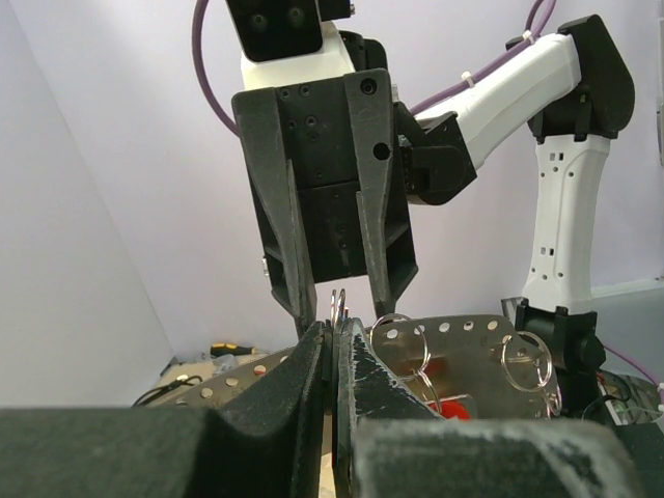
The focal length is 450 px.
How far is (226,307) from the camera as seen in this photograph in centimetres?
96.9

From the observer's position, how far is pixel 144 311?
0.98m

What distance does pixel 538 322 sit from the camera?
0.49 m

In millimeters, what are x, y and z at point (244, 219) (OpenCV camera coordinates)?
(-169, -57, 883)

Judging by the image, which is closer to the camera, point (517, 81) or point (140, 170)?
point (517, 81)

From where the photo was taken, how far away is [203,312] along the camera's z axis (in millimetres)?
989

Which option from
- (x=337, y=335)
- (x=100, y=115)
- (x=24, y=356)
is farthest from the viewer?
(x=100, y=115)

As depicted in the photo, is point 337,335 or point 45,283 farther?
point 45,283

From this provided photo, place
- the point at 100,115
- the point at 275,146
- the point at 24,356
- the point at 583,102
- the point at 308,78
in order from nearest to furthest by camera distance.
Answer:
the point at 275,146 < the point at 308,78 < the point at 583,102 < the point at 24,356 < the point at 100,115

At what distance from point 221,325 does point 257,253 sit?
202 mm

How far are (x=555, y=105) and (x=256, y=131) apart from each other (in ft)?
1.23

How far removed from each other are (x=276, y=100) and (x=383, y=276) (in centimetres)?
10.0

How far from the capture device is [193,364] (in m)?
0.97

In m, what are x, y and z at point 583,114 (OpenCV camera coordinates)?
(0.255, -0.136, 0.433)

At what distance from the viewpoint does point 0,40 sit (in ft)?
2.59

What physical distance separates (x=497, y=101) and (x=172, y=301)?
0.83 metres

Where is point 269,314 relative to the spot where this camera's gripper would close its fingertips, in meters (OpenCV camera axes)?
(-0.133, 0.114, 0.804)

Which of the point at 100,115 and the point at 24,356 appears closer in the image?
the point at 24,356

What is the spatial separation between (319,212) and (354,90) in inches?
2.37

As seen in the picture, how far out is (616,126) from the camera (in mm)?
435

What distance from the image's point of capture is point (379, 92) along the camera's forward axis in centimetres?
20.5

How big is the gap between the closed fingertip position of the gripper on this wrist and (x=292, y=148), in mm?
103

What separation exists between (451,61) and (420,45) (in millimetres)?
57

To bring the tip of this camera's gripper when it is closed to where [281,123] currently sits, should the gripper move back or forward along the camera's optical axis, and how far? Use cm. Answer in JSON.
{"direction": "forward", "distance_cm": 6.2}

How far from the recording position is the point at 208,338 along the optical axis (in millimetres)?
1013

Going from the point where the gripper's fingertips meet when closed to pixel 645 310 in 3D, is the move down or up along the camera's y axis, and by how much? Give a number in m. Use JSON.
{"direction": "down", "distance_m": 0.072}

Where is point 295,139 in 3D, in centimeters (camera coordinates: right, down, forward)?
(-1.7, -5.3, 21.8)
